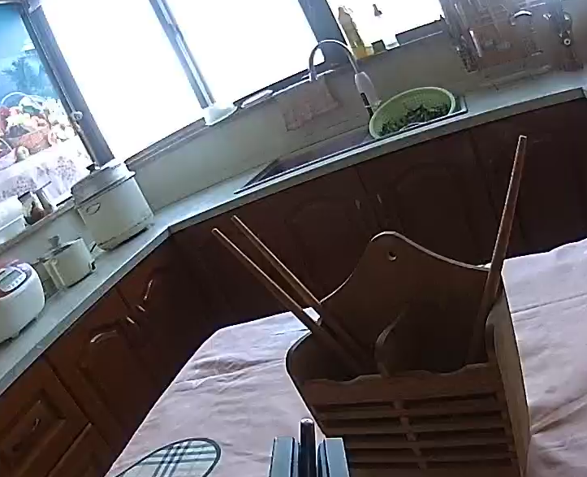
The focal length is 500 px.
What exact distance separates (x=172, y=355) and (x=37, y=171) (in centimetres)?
111.1

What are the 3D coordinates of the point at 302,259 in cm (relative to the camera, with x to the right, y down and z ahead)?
(2.8, 6.5, 154.7)

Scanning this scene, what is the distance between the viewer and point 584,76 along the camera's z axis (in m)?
1.201

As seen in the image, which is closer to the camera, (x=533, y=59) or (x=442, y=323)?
(x=442, y=323)

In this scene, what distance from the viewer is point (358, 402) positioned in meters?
0.305

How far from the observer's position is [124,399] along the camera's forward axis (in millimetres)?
1268

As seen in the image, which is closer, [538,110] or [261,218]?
[538,110]

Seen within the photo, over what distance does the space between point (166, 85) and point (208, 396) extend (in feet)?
6.140

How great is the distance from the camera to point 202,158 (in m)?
2.098

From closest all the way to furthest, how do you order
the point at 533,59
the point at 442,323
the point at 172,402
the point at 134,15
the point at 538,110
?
the point at 442,323 < the point at 172,402 < the point at 538,110 < the point at 533,59 < the point at 134,15

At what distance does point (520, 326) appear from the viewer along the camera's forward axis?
1.450ft

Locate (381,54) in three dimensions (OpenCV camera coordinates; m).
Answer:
(0.315, -0.679, 1.725)

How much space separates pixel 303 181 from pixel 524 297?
101.7 centimetres

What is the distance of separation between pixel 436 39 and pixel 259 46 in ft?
2.375

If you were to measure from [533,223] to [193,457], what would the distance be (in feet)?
3.731

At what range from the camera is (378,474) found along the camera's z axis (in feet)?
1.082

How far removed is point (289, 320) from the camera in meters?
0.681

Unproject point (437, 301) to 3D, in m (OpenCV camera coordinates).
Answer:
(0.094, 0.040, 0.316)

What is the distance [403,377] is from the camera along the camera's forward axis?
0.924 feet

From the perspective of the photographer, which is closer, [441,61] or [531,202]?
[531,202]

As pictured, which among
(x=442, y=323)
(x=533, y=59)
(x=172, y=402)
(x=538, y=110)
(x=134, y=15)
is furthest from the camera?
(x=134, y=15)

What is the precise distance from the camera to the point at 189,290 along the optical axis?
1.668 metres

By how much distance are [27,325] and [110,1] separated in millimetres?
1574
